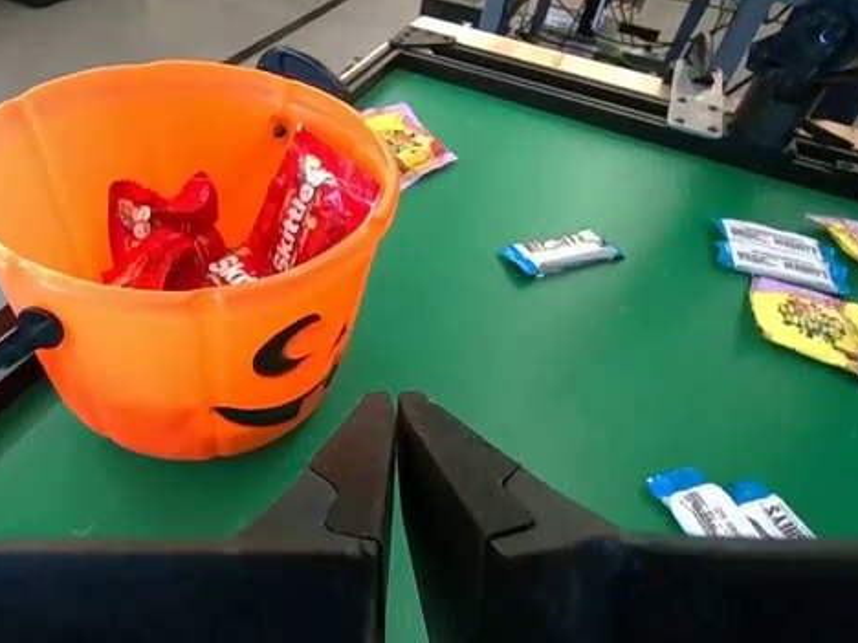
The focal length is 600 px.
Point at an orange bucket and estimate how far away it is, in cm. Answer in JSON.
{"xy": [191, 370], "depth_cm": 21.3}
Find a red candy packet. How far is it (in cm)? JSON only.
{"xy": [323, 193], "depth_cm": 28.4}
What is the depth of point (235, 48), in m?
2.795
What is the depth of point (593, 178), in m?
0.519
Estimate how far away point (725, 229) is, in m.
0.467
